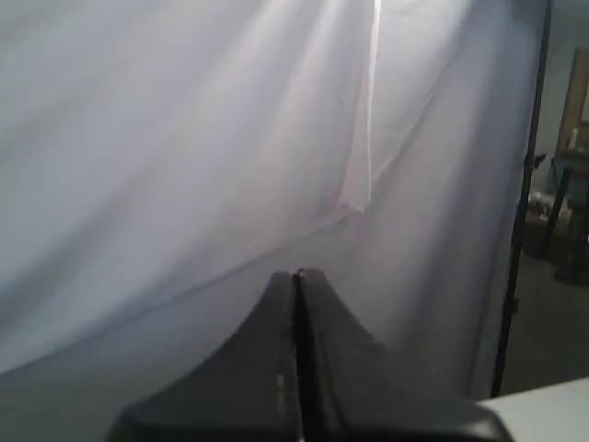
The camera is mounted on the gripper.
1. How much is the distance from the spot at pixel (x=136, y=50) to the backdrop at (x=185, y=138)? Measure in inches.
6.4 inches
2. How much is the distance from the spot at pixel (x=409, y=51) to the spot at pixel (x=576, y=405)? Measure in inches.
28.8 inches
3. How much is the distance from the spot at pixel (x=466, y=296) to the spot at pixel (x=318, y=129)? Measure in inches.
24.4 inches
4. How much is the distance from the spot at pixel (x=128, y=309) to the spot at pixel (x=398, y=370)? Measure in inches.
33.9 inches
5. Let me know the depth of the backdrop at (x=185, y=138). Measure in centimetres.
81.7 centimetres
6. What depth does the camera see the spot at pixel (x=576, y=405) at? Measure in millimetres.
713 millimetres
